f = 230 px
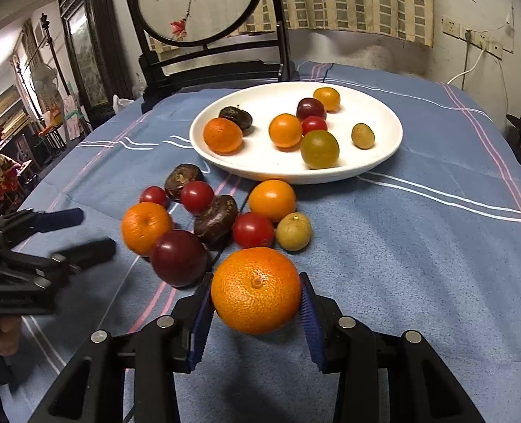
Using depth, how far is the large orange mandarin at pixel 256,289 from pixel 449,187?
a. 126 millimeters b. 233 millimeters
b.
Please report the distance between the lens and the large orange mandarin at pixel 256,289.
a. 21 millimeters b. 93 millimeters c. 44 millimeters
b.
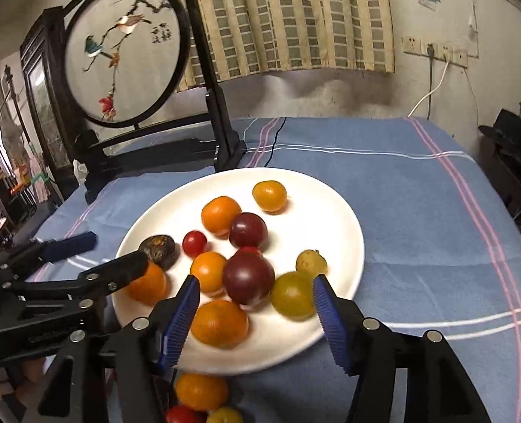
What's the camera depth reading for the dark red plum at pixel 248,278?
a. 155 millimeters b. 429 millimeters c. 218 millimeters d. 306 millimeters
a.
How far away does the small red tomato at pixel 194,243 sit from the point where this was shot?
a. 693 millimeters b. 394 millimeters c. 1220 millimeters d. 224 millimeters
d.
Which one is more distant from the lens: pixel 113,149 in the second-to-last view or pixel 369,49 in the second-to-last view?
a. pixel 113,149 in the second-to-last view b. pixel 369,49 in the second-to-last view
b.
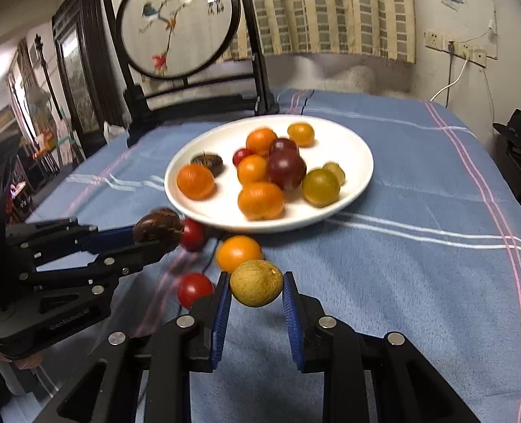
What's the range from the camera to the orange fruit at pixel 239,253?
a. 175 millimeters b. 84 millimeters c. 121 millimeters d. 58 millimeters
a.
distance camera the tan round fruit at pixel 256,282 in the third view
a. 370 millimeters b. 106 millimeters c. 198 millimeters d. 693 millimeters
b.
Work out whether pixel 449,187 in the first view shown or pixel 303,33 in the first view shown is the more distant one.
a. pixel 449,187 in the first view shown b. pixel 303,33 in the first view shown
b.
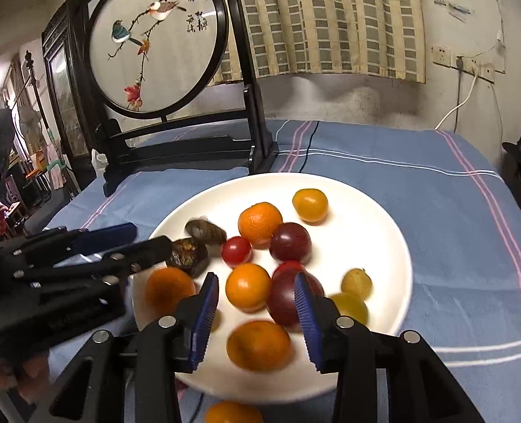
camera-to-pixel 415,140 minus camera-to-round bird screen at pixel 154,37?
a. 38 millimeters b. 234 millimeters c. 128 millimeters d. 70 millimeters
c.
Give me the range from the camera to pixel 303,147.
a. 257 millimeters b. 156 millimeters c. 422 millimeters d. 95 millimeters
c.
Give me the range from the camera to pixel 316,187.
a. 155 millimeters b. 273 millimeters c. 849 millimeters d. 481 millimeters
b.
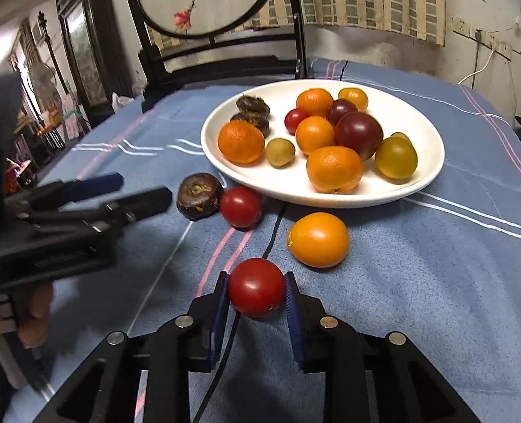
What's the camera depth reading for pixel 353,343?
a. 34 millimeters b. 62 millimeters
b.
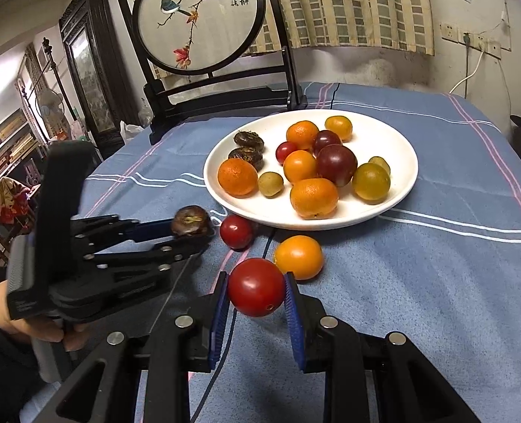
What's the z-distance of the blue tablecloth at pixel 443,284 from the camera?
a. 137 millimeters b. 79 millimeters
a.
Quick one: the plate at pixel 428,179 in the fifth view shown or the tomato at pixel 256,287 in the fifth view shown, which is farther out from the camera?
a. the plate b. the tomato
a.
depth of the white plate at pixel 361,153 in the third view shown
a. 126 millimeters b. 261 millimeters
b.
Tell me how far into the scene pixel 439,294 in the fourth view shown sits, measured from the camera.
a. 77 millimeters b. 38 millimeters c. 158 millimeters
c.
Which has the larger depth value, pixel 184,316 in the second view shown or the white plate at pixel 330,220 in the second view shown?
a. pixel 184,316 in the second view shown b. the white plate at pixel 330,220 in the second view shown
b.
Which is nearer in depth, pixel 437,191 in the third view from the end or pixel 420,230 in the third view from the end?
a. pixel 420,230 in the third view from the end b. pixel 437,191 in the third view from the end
a.
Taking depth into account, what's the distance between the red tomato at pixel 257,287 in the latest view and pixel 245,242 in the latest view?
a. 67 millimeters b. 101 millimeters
b.
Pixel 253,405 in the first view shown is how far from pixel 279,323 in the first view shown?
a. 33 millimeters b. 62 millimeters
b.
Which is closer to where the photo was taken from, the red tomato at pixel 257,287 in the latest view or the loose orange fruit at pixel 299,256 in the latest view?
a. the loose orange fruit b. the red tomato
b.
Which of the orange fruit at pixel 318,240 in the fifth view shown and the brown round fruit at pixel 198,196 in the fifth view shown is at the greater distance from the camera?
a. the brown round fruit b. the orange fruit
a.
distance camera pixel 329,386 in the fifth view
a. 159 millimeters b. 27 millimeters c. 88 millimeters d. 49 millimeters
d.
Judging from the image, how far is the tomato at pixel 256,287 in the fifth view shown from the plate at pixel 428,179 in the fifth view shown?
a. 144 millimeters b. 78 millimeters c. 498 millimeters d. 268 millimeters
a.
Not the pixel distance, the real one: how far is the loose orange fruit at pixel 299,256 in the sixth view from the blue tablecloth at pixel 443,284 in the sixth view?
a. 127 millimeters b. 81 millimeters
a.
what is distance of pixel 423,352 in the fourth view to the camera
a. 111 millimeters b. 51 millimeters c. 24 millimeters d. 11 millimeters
b.
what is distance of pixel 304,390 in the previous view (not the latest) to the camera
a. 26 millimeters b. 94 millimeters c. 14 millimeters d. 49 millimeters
b.
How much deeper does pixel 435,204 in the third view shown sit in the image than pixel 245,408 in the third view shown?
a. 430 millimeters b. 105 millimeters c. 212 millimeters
b.
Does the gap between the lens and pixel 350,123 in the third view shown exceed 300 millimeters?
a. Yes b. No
a.
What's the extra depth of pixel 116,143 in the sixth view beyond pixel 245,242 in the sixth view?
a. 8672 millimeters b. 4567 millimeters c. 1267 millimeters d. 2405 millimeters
c.
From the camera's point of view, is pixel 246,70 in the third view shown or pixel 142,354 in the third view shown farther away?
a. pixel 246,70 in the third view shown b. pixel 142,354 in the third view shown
a.
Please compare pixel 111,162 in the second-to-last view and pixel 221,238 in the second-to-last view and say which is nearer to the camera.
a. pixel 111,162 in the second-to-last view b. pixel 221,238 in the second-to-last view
b.
